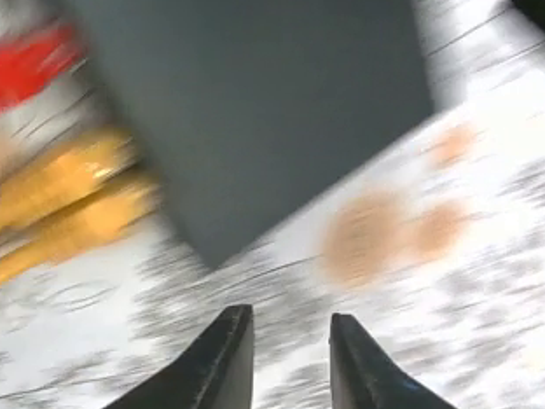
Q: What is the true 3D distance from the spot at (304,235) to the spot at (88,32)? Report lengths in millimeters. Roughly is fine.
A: around 118 mm
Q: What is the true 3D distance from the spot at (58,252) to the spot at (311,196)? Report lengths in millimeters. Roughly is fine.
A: around 77 mm
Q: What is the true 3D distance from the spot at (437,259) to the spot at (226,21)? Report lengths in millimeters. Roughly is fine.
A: around 165 mm
